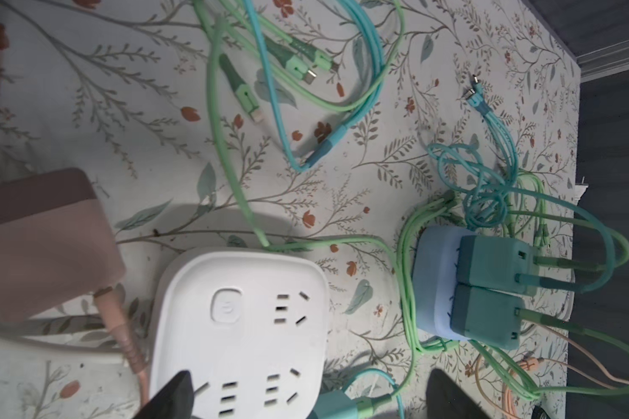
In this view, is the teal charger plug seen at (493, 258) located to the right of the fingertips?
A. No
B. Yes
B
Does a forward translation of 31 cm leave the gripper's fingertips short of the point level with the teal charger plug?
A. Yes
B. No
B
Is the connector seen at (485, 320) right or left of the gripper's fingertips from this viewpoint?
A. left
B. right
B
